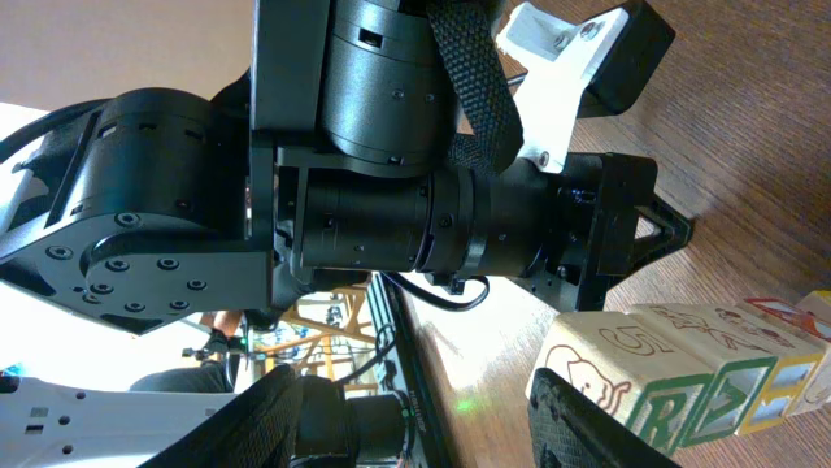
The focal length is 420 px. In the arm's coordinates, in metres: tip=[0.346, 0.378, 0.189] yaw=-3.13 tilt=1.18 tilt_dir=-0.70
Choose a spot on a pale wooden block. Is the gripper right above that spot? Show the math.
Pale wooden block: pixel (621, 364)
Spot straight below the gripper: (799, 360)
Gap right in the image: about 0.018 m, after correcting for the viewing angle (in raw pixels, the point is left of the landing spot)
Gap up in the image: about 0.005 m
Image right, in the arm's axes = (cos(yaw), sin(yaw)) = (cos(-3.13), sin(-3.13)) = (-1.000, -0.012)
Image up, in the arm's axes = (-sin(yaw), cos(yaw)) = (0.012, -1.000)
Move = gap right * image right + gap up * image up = 0.018 * (-1.000, -0.012) + 0.005 * (0.012, -1.000) = (-0.018, -0.005) m
Goal = tip + move = (0.346, 0.378) + (-0.018, -0.005) = (0.328, 0.373) m
Length of the move = sqrt((-0.018)^2 + (-0.005)^2) = 0.019 m
Lined up (within 0.02 m)? 0.019 < 0.02, so yes
